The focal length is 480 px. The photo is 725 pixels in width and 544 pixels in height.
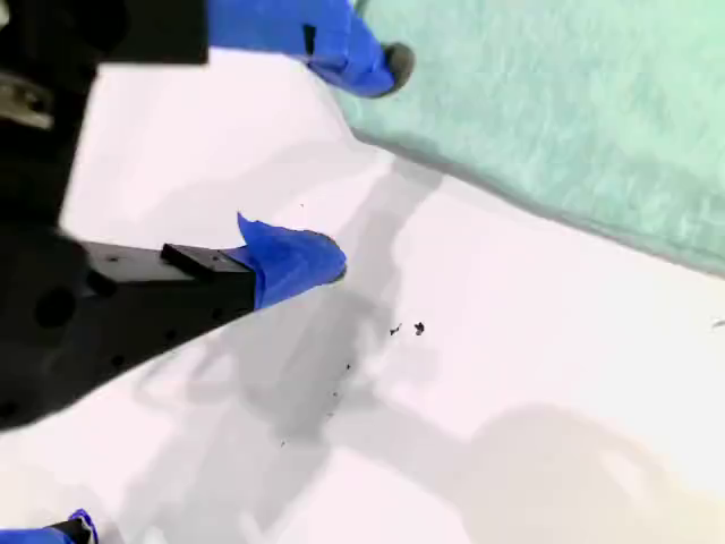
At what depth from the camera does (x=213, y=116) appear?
20.1 cm

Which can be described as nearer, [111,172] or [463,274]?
[463,274]

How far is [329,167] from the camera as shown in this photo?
0.569ft

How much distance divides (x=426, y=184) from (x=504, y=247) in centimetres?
3.5

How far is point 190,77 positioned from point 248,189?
0.227 ft

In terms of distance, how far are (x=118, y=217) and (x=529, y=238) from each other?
16.8cm

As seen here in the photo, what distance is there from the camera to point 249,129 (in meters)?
0.191

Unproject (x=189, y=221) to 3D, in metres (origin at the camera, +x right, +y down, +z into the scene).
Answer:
(-0.077, -0.017, 0.191)

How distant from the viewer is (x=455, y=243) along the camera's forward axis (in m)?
0.150

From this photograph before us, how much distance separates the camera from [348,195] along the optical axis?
16.8 cm

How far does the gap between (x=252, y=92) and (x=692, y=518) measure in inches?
8.00

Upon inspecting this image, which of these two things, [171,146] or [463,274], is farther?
[171,146]

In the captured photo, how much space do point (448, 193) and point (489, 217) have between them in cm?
1.6

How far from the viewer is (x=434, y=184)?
6.19 inches

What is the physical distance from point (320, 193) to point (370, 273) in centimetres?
3.9

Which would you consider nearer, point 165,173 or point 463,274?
point 463,274

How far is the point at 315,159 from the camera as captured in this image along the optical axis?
0.176 m

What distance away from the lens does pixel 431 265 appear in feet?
0.495

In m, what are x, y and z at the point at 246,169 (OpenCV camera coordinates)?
(-0.054, -0.039, 0.187)

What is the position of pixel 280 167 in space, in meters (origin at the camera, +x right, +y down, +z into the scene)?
(-0.040, -0.039, 0.181)

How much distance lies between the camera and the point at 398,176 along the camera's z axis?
0.533 ft
